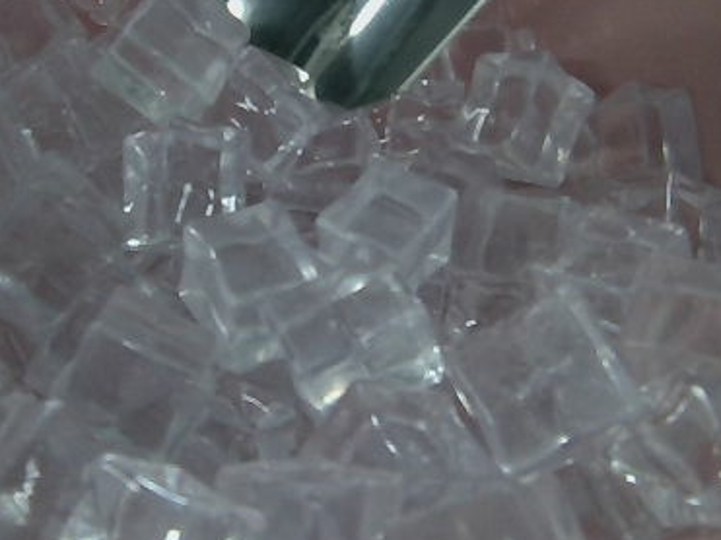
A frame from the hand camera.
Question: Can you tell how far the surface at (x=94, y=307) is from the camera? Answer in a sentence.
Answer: Its depth is about 0.171 metres.

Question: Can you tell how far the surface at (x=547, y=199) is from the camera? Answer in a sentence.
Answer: Its depth is about 0.206 metres.

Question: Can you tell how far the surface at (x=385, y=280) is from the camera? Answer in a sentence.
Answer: Its depth is about 0.172 metres.

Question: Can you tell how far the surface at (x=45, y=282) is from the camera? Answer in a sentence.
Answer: Its depth is about 0.170 metres.

